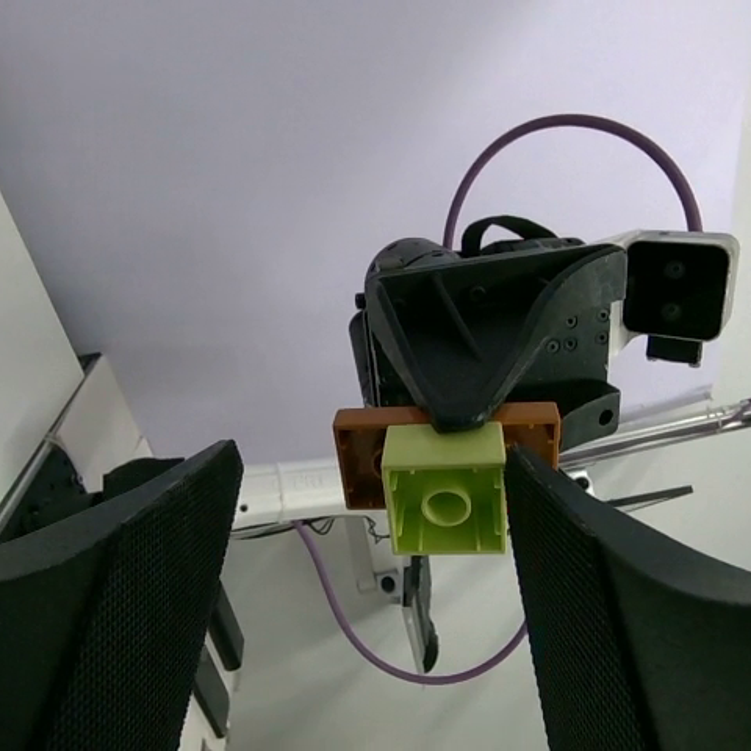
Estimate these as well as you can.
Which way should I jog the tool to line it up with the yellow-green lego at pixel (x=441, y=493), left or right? right
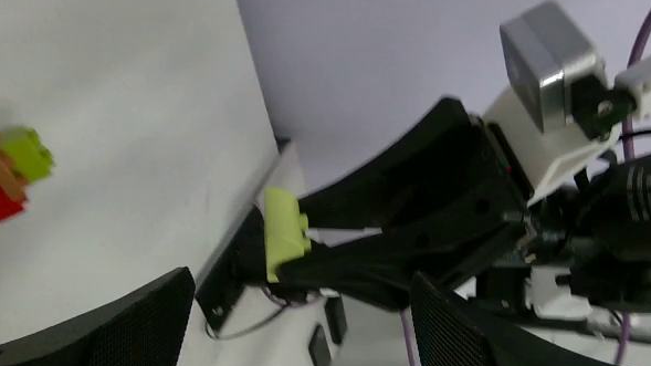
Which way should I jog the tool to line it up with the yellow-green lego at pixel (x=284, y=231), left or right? left
